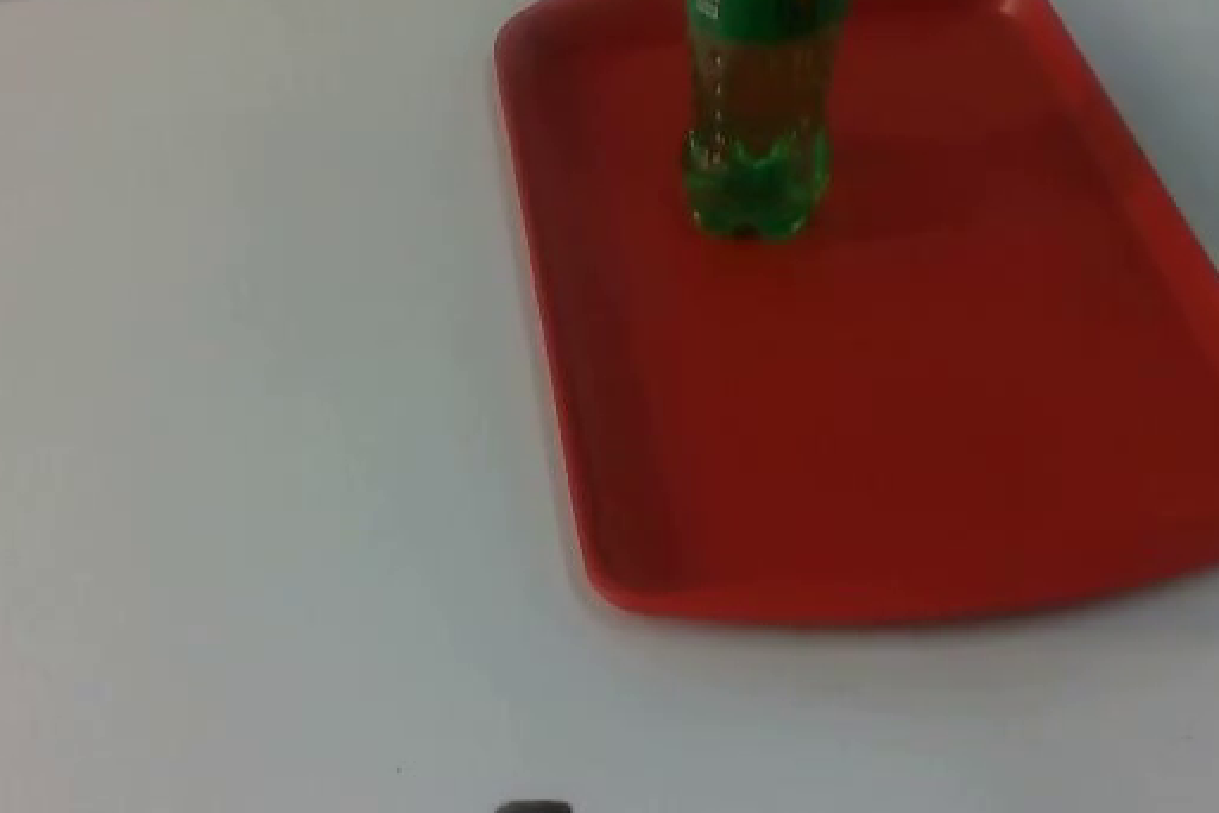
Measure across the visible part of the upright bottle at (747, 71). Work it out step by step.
Real size ≈ 5.1 cm
Edges: (692, 71), (832, 71)
Size in pixels = 832 - 692 = 140 px
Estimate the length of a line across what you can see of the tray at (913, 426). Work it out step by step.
Real size ≈ 25.8 cm
Edges: (545, 340), (1184, 218)
Size in pixels = √((1184 - 545)² + (340 - 218)²) = 651 px
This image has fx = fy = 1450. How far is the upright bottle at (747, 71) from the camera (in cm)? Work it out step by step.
Depth = focal length × real size / size in pixels = 1450 × 5.1 / 140 = 52.8 cm
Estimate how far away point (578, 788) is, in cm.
43.5
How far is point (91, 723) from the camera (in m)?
0.453
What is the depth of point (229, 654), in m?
0.468
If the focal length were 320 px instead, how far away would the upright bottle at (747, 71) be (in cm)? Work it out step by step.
Depth = focal length × real size / size in pixels = 320 × 5.1 / 140 = 11.7 cm
